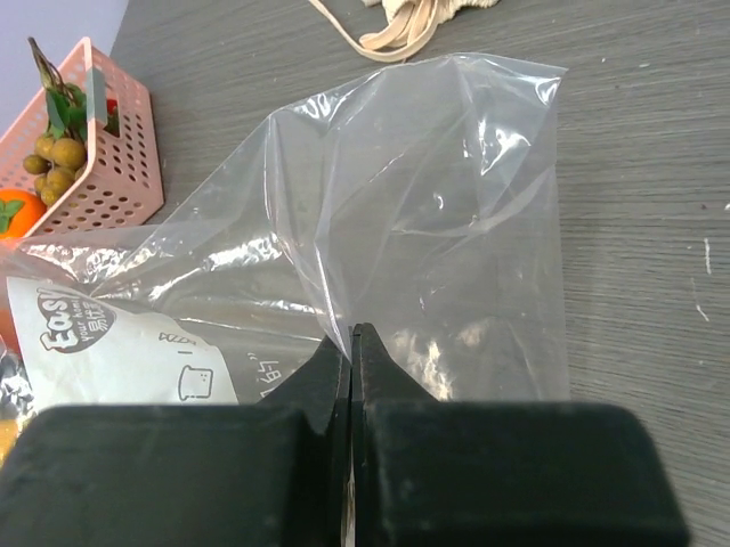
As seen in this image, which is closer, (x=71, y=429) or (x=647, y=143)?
(x=71, y=429)

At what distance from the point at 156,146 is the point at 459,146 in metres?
0.403

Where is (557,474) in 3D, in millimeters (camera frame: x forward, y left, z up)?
(32, -14, -14)

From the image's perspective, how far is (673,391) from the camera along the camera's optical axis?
0.646 ft

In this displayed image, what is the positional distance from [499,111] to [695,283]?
12.2 centimetres

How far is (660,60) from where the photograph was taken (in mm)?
236

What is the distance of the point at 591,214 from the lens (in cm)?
23.5

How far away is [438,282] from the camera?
0.216 m

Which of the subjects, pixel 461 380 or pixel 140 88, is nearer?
pixel 461 380

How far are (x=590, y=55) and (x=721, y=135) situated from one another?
0.085 m

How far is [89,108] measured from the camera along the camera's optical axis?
1.386 feet

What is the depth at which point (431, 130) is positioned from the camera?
22.2cm

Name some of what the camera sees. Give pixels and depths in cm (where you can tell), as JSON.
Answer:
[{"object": "film", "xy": [306, 256]}, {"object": "white printed label", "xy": [114, 353], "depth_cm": 13.9}]

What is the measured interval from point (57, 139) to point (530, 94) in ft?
1.375

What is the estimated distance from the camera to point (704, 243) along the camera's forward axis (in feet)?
0.673

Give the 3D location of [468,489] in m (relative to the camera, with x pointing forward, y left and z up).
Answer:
(0.031, -0.007, -0.014)

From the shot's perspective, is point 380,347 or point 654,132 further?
point 654,132

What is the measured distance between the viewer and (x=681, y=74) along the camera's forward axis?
0.229 metres
